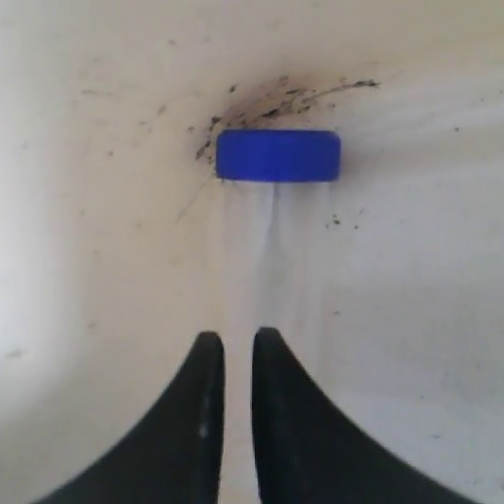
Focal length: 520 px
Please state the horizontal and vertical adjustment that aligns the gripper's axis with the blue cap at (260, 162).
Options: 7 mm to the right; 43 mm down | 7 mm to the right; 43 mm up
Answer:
7 mm to the right; 43 mm up
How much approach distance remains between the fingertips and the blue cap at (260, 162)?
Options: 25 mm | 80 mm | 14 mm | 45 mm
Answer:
25 mm
